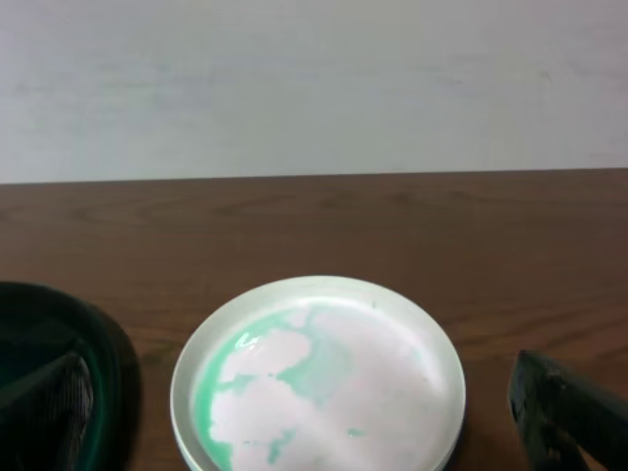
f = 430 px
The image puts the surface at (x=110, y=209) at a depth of 549 millimeters.
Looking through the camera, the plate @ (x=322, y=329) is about 331 millimeters away.
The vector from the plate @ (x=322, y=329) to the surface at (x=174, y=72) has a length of 410 millimeters.
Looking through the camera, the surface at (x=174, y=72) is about 551 millimeters away.
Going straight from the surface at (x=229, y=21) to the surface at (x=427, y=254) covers 368 millimeters.
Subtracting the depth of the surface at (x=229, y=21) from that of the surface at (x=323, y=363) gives -215 millimeters.
